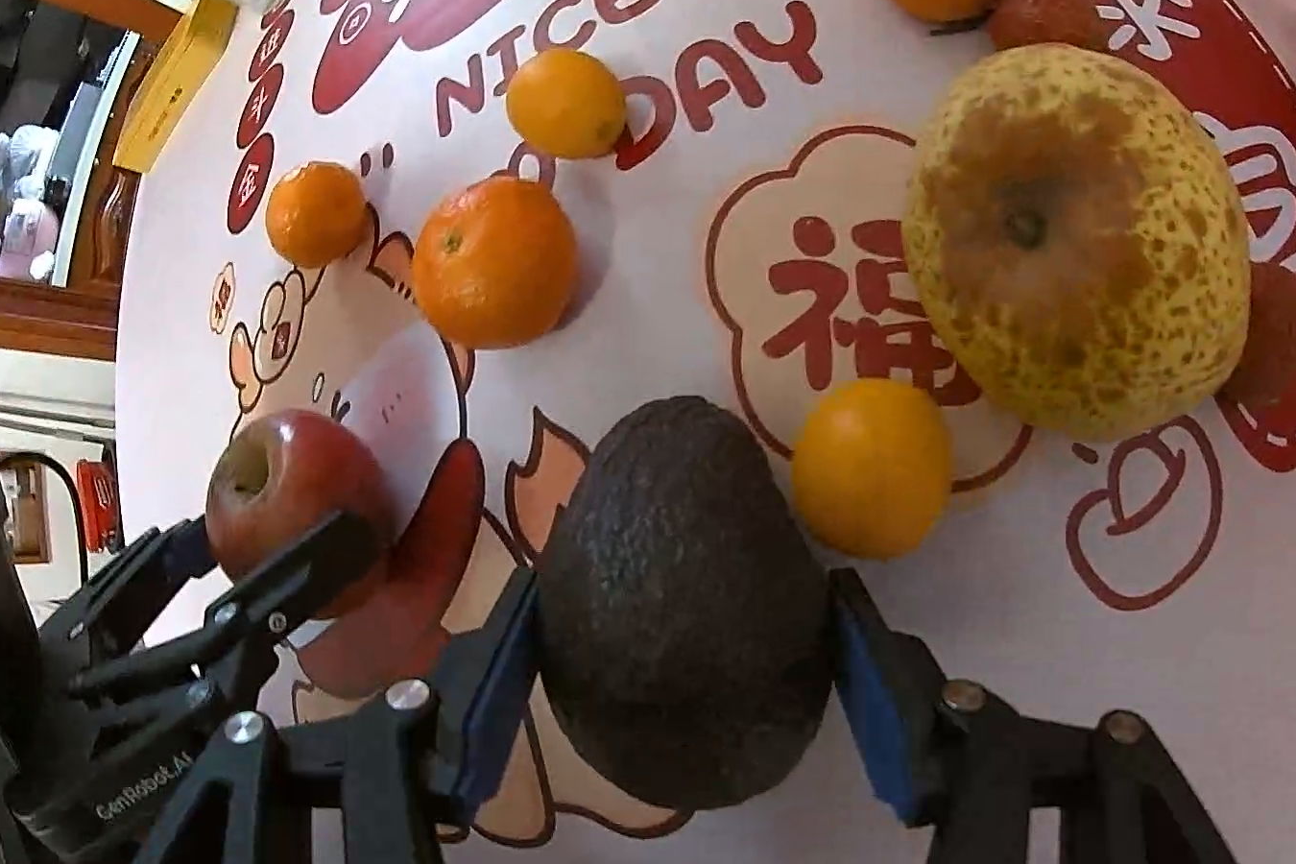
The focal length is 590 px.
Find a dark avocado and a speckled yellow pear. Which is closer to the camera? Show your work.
Dark avocado: pixel (682, 612), depth: about 8.6 cm
Speckled yellow pear: pixel (1079, 240), depth: about 6.4 cm
Compare the depths: 6.4 < 8.6
Answer: speckled yellow pear
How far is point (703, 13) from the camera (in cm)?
14.3
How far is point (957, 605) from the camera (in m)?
0.115
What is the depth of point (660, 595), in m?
0.087
